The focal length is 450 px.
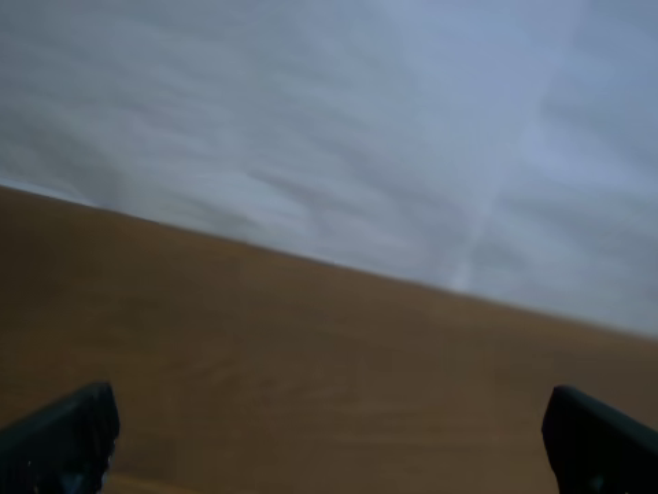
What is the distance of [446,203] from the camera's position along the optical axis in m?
0.647

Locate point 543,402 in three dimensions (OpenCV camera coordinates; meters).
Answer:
(0.257, 0.186, 0.530)

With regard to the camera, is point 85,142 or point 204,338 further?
point 85,142

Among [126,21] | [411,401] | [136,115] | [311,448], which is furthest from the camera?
[136,115]

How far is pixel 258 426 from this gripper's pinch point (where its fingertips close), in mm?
331

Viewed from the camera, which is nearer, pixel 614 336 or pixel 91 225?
pixel 91 225

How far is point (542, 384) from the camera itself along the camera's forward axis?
22.02 inches

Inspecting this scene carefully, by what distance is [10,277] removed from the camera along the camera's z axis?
47.4 cm

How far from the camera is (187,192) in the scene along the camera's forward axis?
637 mm

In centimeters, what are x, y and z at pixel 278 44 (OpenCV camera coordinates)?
(-6.1, -24.9, 54.6)

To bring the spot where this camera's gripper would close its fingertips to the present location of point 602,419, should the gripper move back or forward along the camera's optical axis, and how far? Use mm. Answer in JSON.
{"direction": "back", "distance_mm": 20}

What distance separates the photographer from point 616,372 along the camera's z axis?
63.2 centimetres

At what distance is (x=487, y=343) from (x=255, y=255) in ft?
1.137

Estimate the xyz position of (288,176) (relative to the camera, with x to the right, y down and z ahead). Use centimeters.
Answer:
(-5.7, -10.0, 63.1)

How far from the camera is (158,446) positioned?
0.355 metres

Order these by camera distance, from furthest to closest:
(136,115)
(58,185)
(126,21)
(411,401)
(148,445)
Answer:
(58,185) → (136,115) → (126,21) → (411,401) → (148,445)

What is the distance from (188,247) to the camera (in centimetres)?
61.8

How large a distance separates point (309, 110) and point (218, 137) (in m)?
0.128

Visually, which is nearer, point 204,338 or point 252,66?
point 204,338

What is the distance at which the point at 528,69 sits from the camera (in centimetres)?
55.8

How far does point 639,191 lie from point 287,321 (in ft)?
1.722

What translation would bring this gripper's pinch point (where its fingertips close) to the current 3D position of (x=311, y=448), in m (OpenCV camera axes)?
(-0.014, 0.142, 0.295)

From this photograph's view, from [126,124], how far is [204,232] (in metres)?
0.182

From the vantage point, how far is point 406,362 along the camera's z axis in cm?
52.7

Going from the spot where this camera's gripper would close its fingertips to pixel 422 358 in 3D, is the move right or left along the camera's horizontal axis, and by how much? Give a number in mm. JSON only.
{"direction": "right", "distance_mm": 116}

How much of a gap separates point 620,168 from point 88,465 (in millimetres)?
708

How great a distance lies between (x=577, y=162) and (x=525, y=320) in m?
0.246
